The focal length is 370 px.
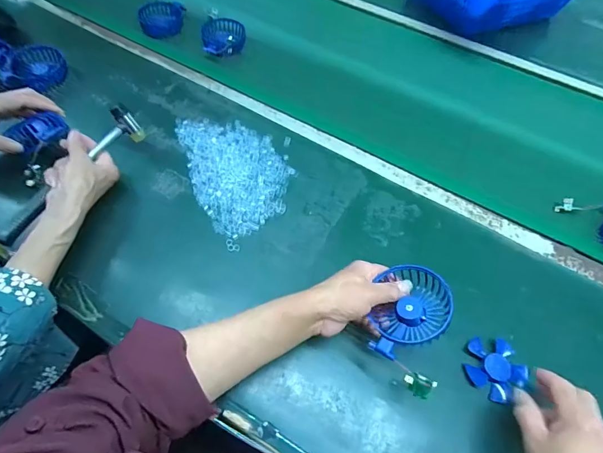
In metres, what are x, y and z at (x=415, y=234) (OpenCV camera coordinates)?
(0.165, 0.011, 0.547)

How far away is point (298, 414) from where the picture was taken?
16.39 inches

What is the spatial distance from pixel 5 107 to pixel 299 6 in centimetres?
64.8

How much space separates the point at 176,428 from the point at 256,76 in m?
0.656

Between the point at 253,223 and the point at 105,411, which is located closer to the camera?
the point at 105,411

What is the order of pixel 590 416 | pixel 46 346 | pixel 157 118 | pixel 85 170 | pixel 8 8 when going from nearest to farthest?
pixel 590 416
pixel 85 170
pixel 46 346
pixel 157 118
pixel 8 8

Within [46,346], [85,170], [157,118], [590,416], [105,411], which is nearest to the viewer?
[105,411]

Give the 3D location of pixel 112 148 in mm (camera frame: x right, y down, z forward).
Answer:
(-273, -112, 514)

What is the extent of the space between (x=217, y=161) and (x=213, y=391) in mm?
324

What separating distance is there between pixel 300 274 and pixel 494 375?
0.844ft

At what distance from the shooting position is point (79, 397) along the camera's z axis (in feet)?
0.980

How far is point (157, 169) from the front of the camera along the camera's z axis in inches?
21.78

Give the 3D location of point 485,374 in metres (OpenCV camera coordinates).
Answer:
(0.217, 0.174, 0.457)

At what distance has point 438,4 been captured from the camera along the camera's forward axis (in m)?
0.812

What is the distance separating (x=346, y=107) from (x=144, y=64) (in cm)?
43.1

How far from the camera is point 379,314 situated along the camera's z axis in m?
0.439

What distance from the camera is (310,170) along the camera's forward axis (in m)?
0.583

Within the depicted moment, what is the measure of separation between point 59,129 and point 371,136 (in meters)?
0.621

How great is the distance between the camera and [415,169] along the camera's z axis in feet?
2.845

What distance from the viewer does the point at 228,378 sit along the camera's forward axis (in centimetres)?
38.8

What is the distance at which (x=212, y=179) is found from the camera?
545mm

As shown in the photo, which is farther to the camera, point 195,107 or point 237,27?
point 237,27

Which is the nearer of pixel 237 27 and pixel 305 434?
pixel 305 434
